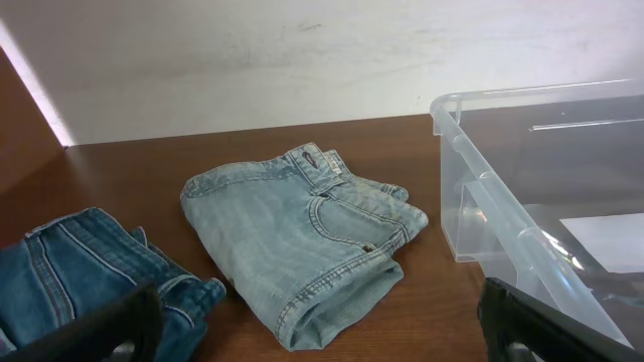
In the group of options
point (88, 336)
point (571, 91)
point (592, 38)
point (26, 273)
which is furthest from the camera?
point (592, 38)

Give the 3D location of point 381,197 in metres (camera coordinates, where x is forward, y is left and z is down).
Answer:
(0.362, -0.064, 0.017)

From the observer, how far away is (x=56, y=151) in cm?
63.5

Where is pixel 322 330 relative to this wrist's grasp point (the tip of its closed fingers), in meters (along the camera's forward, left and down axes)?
(0.162, 0.000, 0.083)

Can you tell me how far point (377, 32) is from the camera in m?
0.534

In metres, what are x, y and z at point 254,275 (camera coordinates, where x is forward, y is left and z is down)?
(0.267, 0.057, 0.076)

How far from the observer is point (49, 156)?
0.619 meters

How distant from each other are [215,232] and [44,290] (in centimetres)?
13.8

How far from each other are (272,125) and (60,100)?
1.314 ft

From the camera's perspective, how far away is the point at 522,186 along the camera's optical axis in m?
0.349

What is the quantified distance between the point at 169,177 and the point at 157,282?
0.281 m

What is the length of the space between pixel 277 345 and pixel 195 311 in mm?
71

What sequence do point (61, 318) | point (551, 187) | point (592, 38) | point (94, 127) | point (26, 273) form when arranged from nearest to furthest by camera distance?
point (61, 318)
point (26, 273)
point (551, 187)
point (592, 38)
point (94, 127)

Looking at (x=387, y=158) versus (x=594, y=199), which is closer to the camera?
(x=594, y=199)

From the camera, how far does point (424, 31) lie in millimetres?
530

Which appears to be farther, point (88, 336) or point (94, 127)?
point (94, 127)

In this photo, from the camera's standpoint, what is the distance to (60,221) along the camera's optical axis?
0.326 metres

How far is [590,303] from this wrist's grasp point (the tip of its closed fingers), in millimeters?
104

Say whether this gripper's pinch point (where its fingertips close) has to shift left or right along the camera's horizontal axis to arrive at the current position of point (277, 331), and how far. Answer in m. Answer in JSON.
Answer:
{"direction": "left", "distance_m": 0.032}

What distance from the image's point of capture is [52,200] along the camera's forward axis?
0.487m

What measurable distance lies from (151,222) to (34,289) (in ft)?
0.527

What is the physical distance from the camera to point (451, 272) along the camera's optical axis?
30.5cm

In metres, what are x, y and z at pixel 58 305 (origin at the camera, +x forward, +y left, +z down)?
(0.246, 0.201, 0.094)

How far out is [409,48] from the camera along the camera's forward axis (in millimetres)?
545

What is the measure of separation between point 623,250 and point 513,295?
0.316m

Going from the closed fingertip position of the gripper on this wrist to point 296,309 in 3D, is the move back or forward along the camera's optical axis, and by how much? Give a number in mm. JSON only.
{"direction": "forward", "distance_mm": 136}

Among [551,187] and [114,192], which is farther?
[114,192]
